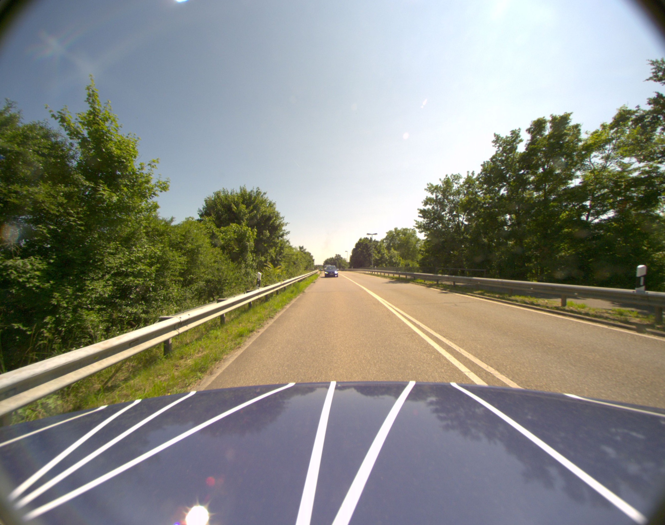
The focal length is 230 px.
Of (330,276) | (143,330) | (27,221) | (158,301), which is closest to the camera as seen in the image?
(27,221)

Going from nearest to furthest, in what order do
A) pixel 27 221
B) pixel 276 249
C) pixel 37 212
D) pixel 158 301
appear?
1. pixel 37 212
2. pixel 27 221
3. pixel 158 301
4. pixel 276 249

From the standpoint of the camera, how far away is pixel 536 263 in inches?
531

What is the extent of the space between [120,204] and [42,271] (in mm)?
1475

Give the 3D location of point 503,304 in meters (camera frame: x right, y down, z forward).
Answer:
(6.21, 1.46, 8.54)

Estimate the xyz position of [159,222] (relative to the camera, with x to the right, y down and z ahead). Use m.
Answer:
(-5.30, -1.30, 7.12)

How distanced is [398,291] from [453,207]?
1555 centimetres

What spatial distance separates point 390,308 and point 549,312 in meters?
4.85

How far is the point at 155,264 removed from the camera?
17.8 feet

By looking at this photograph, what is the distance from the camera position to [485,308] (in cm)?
857

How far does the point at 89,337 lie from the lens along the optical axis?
4.03m

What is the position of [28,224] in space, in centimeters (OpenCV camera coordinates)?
(-483, -64, 369)

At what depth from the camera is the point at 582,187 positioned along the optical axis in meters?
12.6

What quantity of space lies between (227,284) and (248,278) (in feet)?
7.23

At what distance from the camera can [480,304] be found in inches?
367

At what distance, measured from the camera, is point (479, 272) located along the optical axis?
1804 cm

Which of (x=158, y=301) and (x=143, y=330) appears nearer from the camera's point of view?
(x=143, y=330)

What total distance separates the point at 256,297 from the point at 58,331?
13.8 ft

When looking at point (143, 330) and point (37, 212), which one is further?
point (143, 330)

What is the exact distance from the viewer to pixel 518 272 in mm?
17179

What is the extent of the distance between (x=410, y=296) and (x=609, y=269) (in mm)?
8577

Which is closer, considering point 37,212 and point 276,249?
point 37,212

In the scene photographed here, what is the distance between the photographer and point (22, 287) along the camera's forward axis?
3.20m
